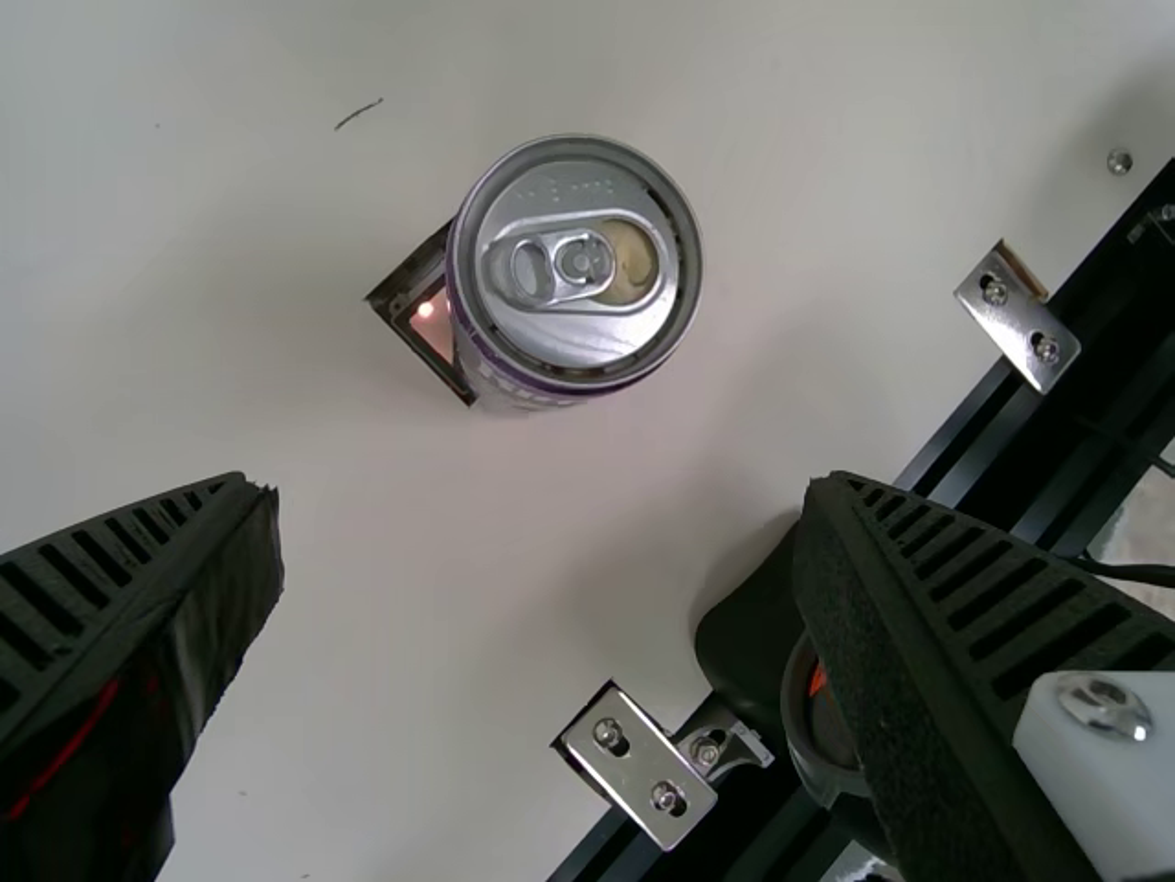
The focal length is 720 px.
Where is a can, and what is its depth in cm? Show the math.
Location: (573, 256)
Opposite edges: (558, 136), (590, 398)
Apparent span = √((590 − 558)² + (398 − 136)²) = 264 px
Real span ≈ 5.7 cm
Depth = focal length × real span ÷ apparent span = 720 × 5.7 ÷ 264 = 15.5 cm
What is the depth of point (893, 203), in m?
0.336
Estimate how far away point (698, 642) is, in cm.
31.1
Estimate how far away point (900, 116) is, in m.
0.336
